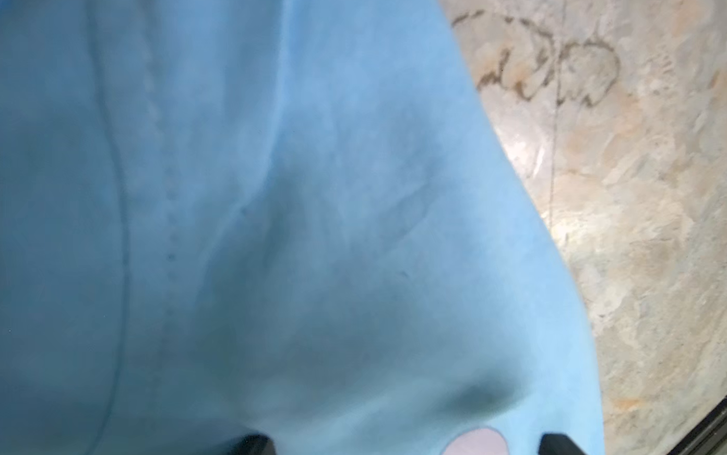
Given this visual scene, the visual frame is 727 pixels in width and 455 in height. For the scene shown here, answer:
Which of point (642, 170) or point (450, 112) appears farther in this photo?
point (642, 170)

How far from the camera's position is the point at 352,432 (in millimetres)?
98

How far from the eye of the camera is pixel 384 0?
0.231ft

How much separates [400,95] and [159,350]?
0.071 meters

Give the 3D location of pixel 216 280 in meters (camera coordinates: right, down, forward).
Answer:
(-0.030, 0.011, 0.077)

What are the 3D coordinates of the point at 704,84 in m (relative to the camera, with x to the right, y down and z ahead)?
(0.114, -0.045, 0.106)

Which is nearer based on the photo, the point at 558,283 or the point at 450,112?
the point at 450,112

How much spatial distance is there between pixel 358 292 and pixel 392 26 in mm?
55

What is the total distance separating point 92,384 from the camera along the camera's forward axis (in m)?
0.075

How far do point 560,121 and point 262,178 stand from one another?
0.081m

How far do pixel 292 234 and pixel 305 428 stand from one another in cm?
5.1

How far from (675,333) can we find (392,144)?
178 mm

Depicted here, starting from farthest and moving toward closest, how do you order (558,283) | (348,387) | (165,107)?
(558,283)
(348,387)
(165,107)

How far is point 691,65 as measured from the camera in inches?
4.01

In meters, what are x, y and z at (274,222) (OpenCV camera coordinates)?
(-0.018, -0.001, 0.076)

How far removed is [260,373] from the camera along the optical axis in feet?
0.275

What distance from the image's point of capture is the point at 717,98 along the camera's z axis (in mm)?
110

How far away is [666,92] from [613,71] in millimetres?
26

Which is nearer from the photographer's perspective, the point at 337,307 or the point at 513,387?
the point at 337,307

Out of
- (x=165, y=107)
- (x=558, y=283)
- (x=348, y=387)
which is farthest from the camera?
(x=558, y=283)

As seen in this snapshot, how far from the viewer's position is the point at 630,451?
18.2 cm

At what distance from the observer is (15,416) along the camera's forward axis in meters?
0.072

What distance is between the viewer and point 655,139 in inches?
4.23
